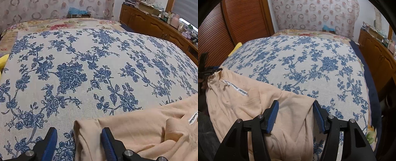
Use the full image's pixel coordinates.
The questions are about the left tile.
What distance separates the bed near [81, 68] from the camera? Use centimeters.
19.6 centimeters
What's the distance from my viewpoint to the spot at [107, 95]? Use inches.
6.5 inches
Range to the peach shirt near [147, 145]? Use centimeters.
11.3 centimeters
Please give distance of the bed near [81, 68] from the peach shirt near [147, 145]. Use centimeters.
15.2 centimeters
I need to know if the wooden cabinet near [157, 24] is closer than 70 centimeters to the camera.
no
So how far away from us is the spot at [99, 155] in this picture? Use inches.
3.7 inches
